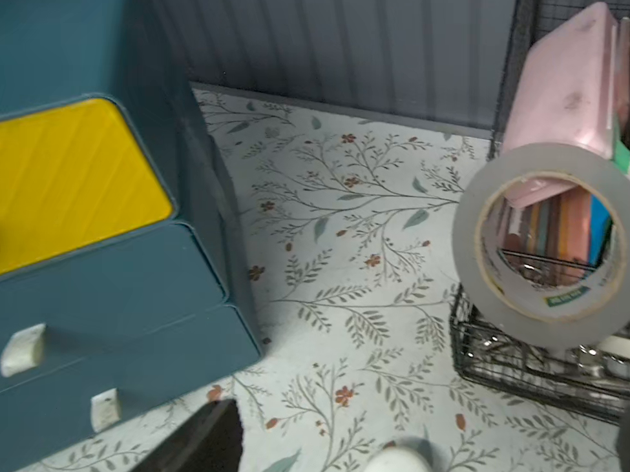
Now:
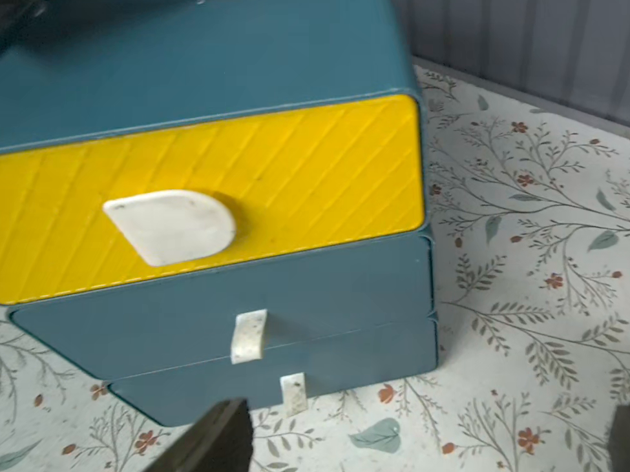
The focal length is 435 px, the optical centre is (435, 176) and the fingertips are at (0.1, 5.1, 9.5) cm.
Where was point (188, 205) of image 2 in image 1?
out of view
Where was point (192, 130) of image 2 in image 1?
out of view
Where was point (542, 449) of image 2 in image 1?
[356, 400]
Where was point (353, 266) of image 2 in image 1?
[119, 265]
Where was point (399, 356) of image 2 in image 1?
[215, 353]
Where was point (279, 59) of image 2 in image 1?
out of view
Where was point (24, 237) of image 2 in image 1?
out of view
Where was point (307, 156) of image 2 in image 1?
[26, 164]
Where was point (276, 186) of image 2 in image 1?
[5, 196]
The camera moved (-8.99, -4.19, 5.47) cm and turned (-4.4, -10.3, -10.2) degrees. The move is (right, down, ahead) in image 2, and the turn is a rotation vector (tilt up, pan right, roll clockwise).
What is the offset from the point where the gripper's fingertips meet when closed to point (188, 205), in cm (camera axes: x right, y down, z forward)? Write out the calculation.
In image 1: out of view, so can't triangulate
Depth by eye: about 15.5 cm
Right of the camera = (x - centre x) * depth / focal length = (188 - 435) * 15.5 / 435 = -8.8 cm
Down from the camera = (y - centre y) * depth / focal length = (205 - 176) * 15.5 / 435 = 1.0 cm
From the fingertips = (right, down, depth) - fingertips = (-8.8, 1.0, 15.5) - (0.1, 5.1, 9.5) = (-8.9, -4.1, 6.0) cm
Between the fingers? no
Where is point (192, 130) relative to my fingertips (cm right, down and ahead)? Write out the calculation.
In image 1: out of view, so can't triangulate
Depth by eye: about 14.6 cm
Right of the camera: about -8.1 cm
Down from the camera: about -1.4 cm
From the fingertips = (right, down, depth) - fingertips = (-8.1, -1.4, 14.6) - (0.1, 5.1, 9.5) = (-8.2, -6.5, 5.1) cm
Between the fingers? no
